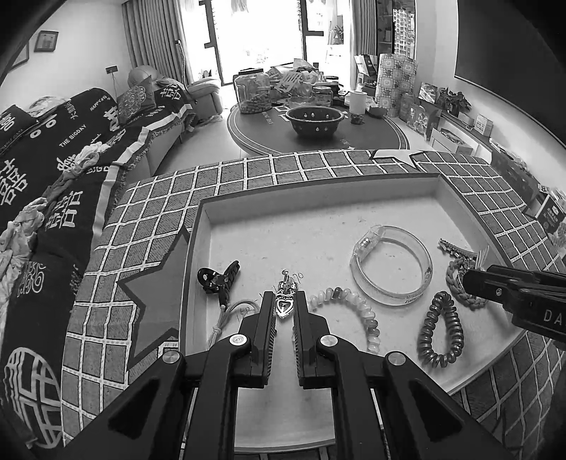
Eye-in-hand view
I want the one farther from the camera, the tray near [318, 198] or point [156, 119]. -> Point [156, 119] lies farther out.
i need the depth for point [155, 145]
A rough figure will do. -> I'd say 113 cm.
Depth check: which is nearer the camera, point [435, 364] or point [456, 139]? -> Point [435, 364] is the nearer one.
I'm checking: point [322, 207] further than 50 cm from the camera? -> No
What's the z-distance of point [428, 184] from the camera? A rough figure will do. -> About 22 cm from the camera.
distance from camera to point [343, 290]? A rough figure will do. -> It's roughly 17 cm from the lens.
